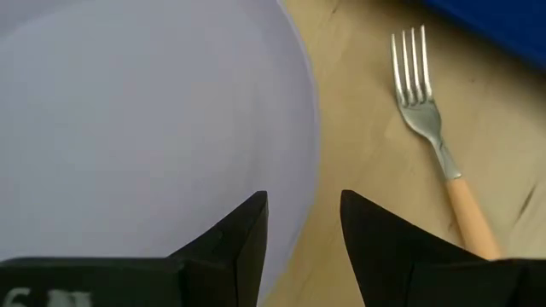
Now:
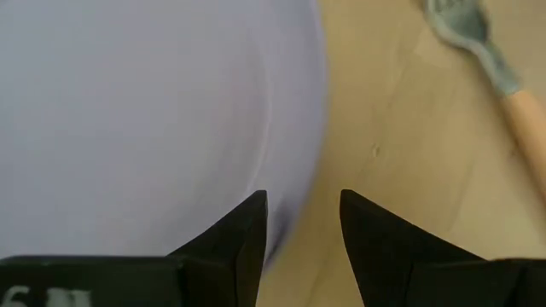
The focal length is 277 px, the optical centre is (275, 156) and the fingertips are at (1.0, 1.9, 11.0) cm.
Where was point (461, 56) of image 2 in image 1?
[421, 143]
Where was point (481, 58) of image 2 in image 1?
[436, 148]
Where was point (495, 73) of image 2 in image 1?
[445, 161]
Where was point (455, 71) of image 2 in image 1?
[416, 154]
